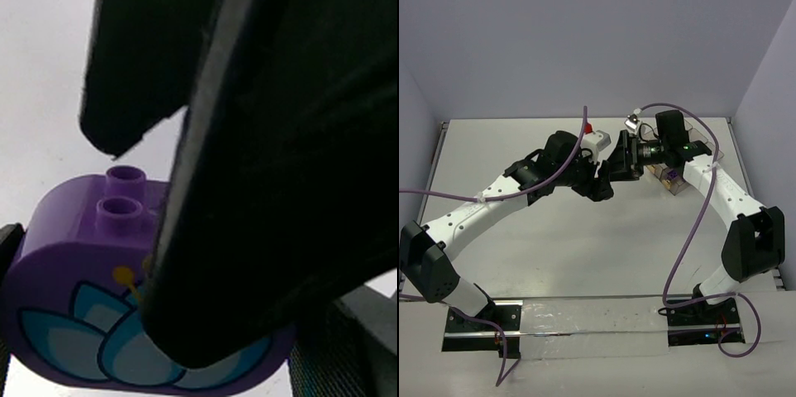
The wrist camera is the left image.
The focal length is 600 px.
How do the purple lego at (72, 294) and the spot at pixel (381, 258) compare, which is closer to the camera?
Going with the spot at pixel (381, 258).
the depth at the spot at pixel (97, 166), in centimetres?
The camera is 35.8 cm from the spot at pixel (97, 166).
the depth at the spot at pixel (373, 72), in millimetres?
The camera is 61 mm from the spot at pixel (373, 72).
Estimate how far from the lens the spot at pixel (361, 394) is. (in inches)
Around 3.2 in.
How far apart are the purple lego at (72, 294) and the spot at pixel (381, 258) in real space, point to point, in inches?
The distance is about 2.6 in.
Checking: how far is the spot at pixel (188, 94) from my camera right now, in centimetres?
13.4 cm, roughly.
